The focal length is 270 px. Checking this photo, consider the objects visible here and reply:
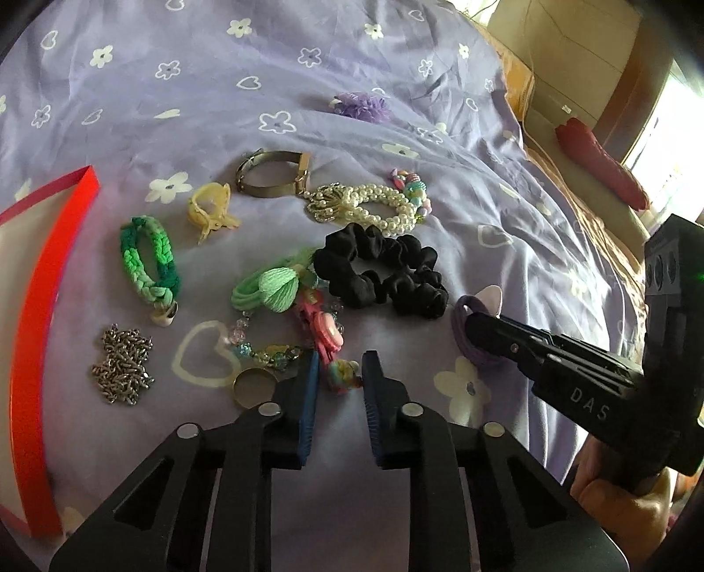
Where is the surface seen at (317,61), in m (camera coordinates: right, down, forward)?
(-0.039, -0.404, 0.355)

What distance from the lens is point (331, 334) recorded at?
0.128 m

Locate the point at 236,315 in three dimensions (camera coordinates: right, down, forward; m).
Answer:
(-0.055, 0.014, 0.139)

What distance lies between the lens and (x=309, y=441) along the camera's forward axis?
0.073m

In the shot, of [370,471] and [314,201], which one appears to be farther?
[314,201]

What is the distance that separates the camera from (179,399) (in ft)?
0.346

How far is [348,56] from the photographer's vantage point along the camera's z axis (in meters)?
0.360

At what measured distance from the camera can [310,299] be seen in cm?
13.7

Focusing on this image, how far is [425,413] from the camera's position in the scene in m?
0.074

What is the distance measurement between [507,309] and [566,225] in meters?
0.449

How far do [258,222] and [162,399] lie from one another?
0.426 ft

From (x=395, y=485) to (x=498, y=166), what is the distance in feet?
1.960

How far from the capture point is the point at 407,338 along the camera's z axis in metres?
0.149

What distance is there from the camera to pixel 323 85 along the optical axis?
35.0 cm

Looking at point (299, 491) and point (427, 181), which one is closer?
point (299, 491)

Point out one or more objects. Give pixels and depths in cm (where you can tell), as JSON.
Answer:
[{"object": "green braided bracelet", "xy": [150, 260]}, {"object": "mint green tassel", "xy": [275, 286], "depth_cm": 12.8}, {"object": "red box", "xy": [40, 317]}, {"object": "gold ring", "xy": [253, 387]}, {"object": "silver chain", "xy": [121, 370]}]

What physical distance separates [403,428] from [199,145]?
275 mm

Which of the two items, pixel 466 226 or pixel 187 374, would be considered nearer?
pixel 187 374
